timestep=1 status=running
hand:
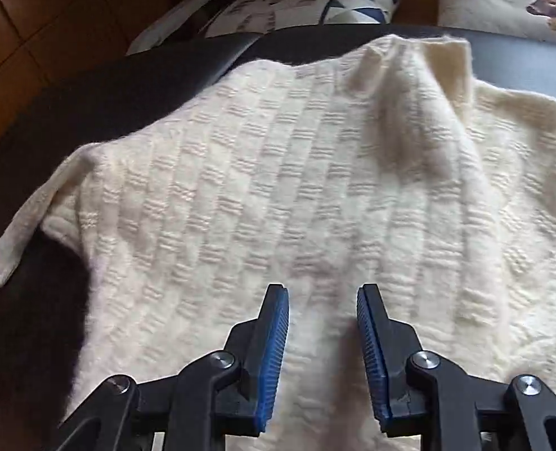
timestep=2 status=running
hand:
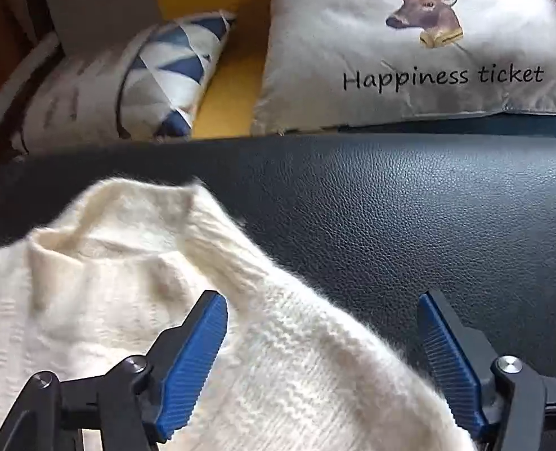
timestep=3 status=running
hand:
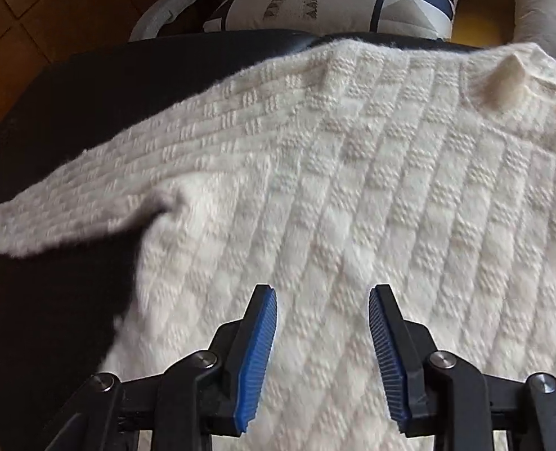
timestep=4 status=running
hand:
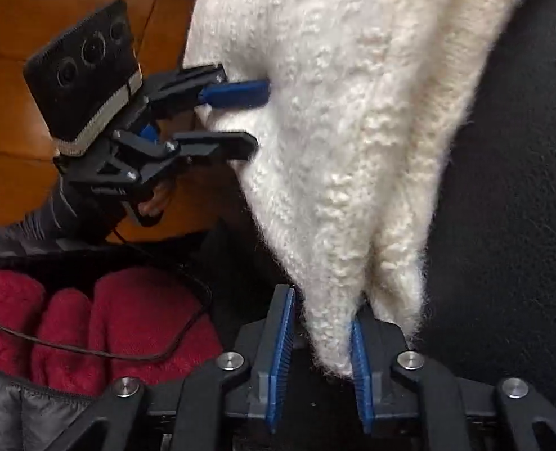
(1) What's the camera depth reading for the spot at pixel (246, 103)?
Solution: Somewhere near 19.0 cm.
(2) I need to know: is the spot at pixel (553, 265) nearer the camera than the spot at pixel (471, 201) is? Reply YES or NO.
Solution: YES
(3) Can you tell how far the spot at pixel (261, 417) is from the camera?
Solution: Estimated at 7.0 cm.
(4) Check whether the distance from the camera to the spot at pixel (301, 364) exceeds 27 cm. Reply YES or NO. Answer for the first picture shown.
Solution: NO
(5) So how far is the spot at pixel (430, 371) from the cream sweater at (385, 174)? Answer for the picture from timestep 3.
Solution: ~14.0 cm
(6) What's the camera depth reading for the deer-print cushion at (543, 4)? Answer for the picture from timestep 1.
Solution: The camera is 39.7 cm from the deer-print cushion at (543, 4).
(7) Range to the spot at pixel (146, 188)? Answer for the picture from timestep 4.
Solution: Roughly 18.7 cm from the viewpoint.
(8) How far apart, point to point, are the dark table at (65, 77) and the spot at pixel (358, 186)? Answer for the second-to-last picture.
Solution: It's about 65.7 cm.
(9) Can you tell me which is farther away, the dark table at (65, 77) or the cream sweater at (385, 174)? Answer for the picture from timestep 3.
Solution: The dark table is farther.
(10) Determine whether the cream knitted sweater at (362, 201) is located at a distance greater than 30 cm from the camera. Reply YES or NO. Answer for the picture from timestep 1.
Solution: NO
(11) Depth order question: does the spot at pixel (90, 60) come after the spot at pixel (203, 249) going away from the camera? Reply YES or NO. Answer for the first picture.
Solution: YES
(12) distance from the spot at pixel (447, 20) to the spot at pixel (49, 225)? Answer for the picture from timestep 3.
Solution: Around 63.2 cm, point to point.
